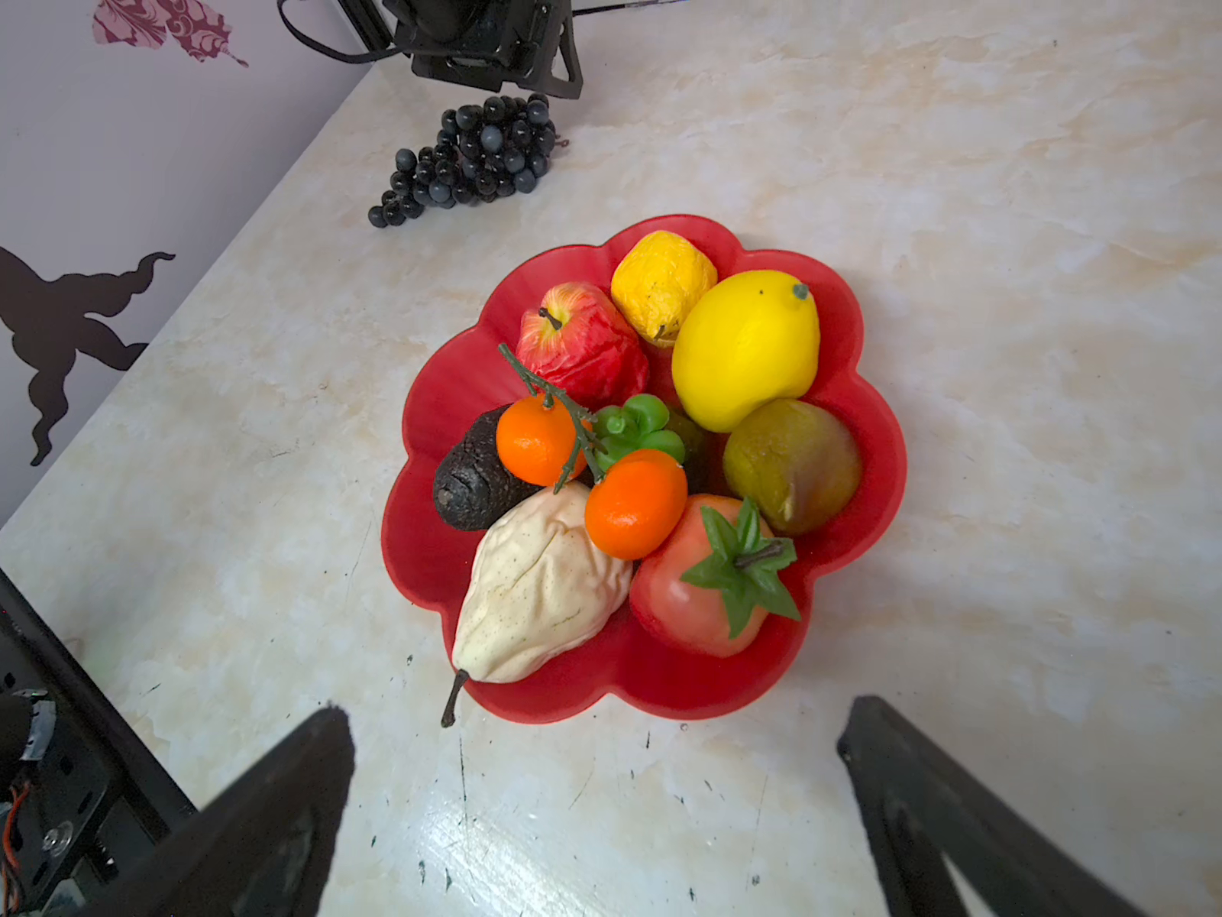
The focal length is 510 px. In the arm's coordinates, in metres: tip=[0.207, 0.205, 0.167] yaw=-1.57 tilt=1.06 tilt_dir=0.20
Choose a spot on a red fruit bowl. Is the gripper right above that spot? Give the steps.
Red fruit bowl: at (681, 685)
Spot straight below the gripper: (724, 765)
Error right in the image ≈ -0.006 m
Error up in the image ≈ 0.023 m
Image right, in the arm's axes = (cos(yaw), sin(yaw)) = (cos(-1.57), sin(-1.57)) = (0.001, -1.000)
Image up, in the arm's axes = (-sin(yaw), cos(yaw)) = (1.000, 0.001)
Move = error right × image right + error up × image up = -0.006 × (0.001, -1.000) + 0.023 × (1.000, 0.001) = (0.023, 0.006) m
Target = tip + move = (0.207, 0.205) + (0.023, 0.006) = (0.230, 0.211) m
Distance to move = √(0.023² + 0.006²) = 0.024 m
Lined up (within 0.02 m)? 0.024 ≥ 0.02, so no
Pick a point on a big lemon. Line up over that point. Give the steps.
Big lemon: at (748, 345)
Spot straight below the gripper: (724, 765)
Error right in the image ≈ 0.039 m
Error up in the image ≈ 0.139 m
Image right, in the arm's axes = (cos(yaw), sin(yaw)) = (cos(-1.57), sin(-1.57)) = (0.001, -1.000)
Image up, in the arm's axes = (-sin(yaw), cos(yaw)) = (1.000, 0.001)
Move = error right × image right + error up × image up = 0.039 × (0.001, -1.000) + 0.139 × (1.000, 0.001) = (0.139, -0.039) m
Target = tip + move = (0.207, 0.205) + (0.139, -0.039) = (0.346, 0.166) m
Distance to move = √(0.139² + (-0.039)²) = 0.144 m
Lined up before the move (within 0.02 m)? 0.144 ≥ 0.02, so no
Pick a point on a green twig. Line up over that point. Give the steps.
Green twig: at (584, 444)
Spot straight below the gripper: (724, 765)
Error right in the image ≈ -0.033 m
Error up in the image ≈ 0.106 m
Image right, in the arm's axes = (cos(yaw), sin(yaw)) = (cos(-1.57), sin(-1.57)) = (0.001, -1.000)
Image up, in the arm's axes = (-sin(yaw), cos(yaw)) = (1.000, 0.001)
Move = error right × image right + error up × image up = -0.033 × (0.001, -1.000) + 0.106 × (1.000, 0.001) = (0.106, 0.033) m
Target = tip + move = (0.207, 0.205) + (0.106, 0.033) = (0.313, 0.238) m
Distance to move = √(0.106² + 0.033²) = 0.111 m
Lined up before the move (within 0.02 m)? 0.111 ≥ 0.02, so no
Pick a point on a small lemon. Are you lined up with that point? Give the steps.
Small lemon: at (666, 272)
Spot straight below the gripper: (724, 765)
Error right in the image ≈ 0.006 m, ignoring height (the point only appears left of the landing spot because of the viewpoint)
Error up in the image ≈ 0.202 m
Image right, in the arm's axes = (cos(yaw), sin(yaw)) = (cos(-1.57), sin(-1.57)) = (0.001, -1.000)
Image up, in the arm's axes = (-sin(yaw), cos(yaw)) = (1.000, 0.001)
Move = error right × image right + error up × image up = 0.006 × (0.001, -1.000) + 0.202 × (1.000, 0.001) = (0.202, -0.006) m
Target = tip + move = (0.207, 0.205) + (0.202, -0.006) = (0.409, 0.199) m
Distance to move = √(0.202² + (-0.006)²) = 0.202 m
Lined up (within 0.02 m)? 0.202 ≥ 0.02, so no
